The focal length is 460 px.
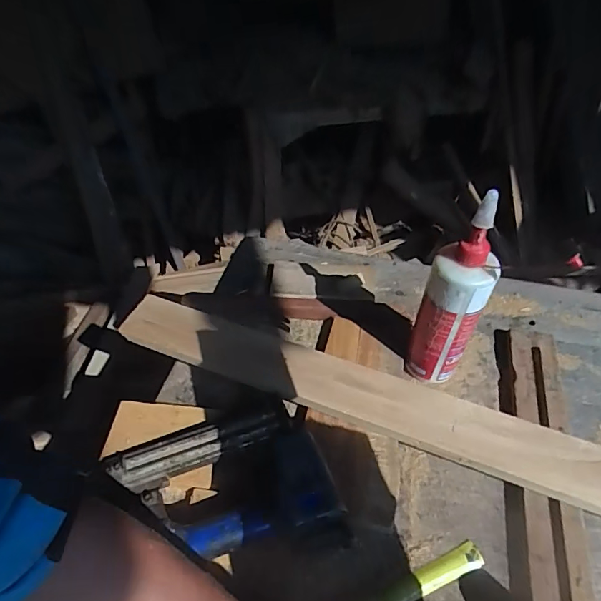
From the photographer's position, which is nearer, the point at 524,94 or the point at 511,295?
the point at 511,295

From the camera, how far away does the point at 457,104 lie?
1.44 metres

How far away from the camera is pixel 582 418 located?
1.758ft

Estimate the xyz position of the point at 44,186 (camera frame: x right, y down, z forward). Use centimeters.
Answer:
(-78.2, -34.7, 140.3)

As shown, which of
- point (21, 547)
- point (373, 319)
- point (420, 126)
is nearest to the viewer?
point (21, 547)

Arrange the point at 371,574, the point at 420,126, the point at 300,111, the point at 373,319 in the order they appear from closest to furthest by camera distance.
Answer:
the point at 371,574 → the point at 373,319 → the point at 300,111 → the point at 420,126

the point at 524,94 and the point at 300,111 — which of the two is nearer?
the point at 300,111

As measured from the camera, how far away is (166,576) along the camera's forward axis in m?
0.31

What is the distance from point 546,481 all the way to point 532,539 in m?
0.06

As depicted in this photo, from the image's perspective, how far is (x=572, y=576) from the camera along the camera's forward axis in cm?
40.7

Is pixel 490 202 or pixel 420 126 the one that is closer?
pixel 490 202

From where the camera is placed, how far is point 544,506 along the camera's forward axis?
0.45m

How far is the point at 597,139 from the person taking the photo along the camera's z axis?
1.67 metres

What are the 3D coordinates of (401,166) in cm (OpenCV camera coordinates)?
(34.8, -46.3, 161.6)

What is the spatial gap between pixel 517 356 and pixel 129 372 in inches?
34.63

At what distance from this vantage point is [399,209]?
1.79 metres

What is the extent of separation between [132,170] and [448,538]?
4.937 ft

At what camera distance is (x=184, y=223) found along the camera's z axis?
1777 mm

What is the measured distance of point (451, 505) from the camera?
18.29 inches

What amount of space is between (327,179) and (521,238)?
73.4 cm

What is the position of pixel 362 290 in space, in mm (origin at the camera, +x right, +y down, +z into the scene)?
(90, -14, 668)

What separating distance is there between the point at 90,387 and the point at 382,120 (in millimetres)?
1132

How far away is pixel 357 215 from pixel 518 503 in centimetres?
130.6
